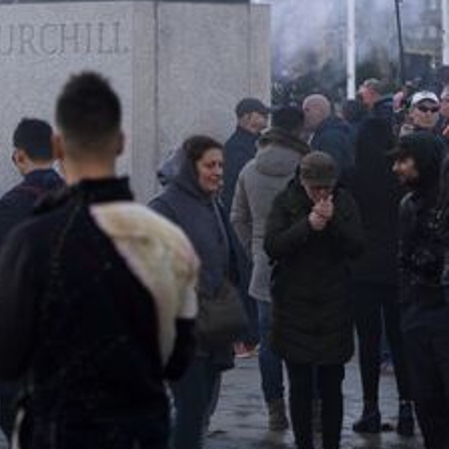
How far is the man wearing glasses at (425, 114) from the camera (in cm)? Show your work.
Opposite edges: (423, 90), (423, 131)
Actual span: about 22.6 cm
Span in pixels = 131 - 90 = 41 px
Focal length: about 2450 px
Depth = focal length * actual span / span in pixels = 2450 * 22.6 / 41 = 1350.5 cm
